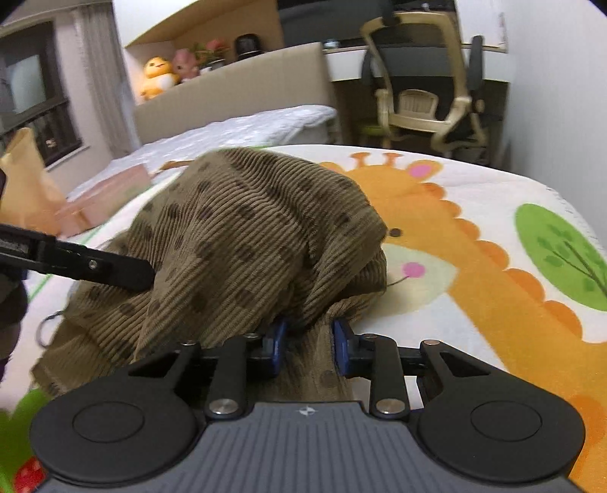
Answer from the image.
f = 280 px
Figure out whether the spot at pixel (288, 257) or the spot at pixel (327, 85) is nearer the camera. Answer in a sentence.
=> Between the spot at pixel (327, 85) and the spot at pixel (288, 257), the lens is nearest to the spot at pixel (288, 257).
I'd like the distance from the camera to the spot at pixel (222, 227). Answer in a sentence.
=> Seen from the camera, the spot at pixel (222, 227) lies at a depth of 12.3 cm.
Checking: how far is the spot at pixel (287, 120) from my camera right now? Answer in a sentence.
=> The range from the camera to the spot at pixel (287, 120) is 90.6 cm.
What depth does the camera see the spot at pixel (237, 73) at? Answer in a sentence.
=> The spot at pixel (237, 73) lies at roughly 122.2 cm from the camera.
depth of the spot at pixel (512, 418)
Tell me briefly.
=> The depth of the spot at pixel (512, 418) is 4.1 cm.
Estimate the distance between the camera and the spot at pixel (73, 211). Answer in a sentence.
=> Relative to the camera, the spot at pixel (73, 211) sits at a depth of 46.4 cm.
